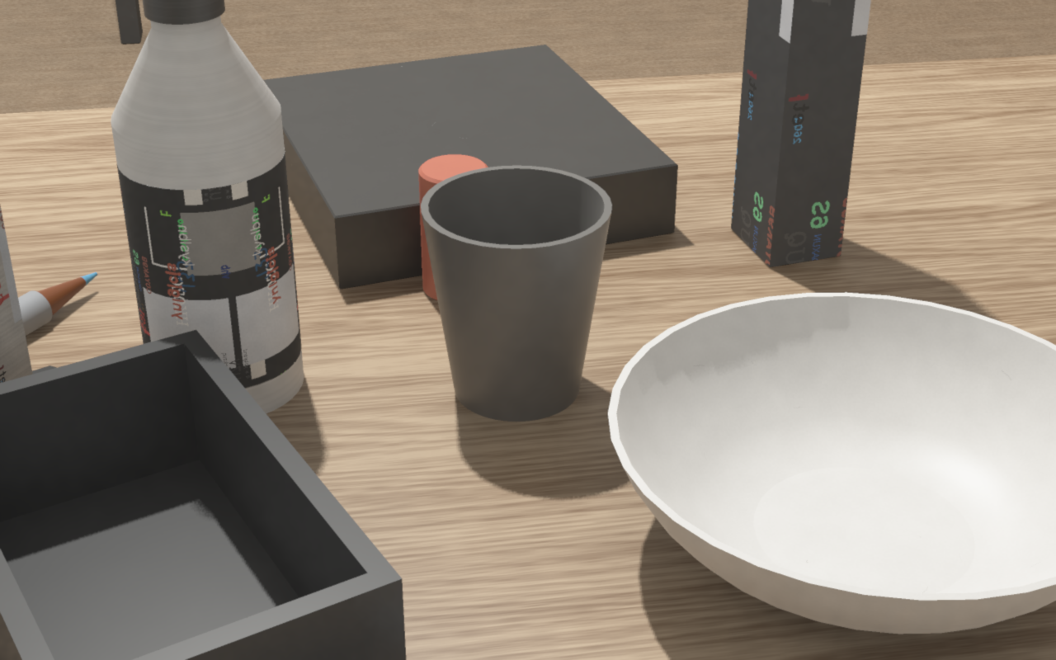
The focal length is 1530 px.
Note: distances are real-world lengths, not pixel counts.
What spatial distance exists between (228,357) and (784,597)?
25.3cm

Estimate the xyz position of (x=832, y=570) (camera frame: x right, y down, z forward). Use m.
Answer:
(0.108, 0.085, 0.542)

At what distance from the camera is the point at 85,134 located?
35.05 inches

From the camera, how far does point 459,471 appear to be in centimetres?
60.1

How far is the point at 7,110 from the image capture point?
10.761 ft

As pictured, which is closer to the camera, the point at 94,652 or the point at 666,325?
the point at 94,652

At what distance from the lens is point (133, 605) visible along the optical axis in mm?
527

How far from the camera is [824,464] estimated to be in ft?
1.960

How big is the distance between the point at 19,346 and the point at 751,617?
0.990 feet

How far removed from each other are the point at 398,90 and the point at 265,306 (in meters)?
0.265

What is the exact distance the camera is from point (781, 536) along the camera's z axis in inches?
22.00

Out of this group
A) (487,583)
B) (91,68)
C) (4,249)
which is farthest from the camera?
(91,68)

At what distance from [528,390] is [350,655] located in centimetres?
18.5

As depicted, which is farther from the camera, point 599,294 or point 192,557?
point 599,294

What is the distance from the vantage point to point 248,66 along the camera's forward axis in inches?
23.08

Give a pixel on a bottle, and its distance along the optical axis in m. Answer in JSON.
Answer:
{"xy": [209, 199], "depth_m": 0.579}

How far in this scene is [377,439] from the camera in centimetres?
62.0

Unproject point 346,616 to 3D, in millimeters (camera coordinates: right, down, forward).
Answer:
(-54, 85, 452)

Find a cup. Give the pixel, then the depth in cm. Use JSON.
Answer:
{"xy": [516, 290], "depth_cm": 59.0}
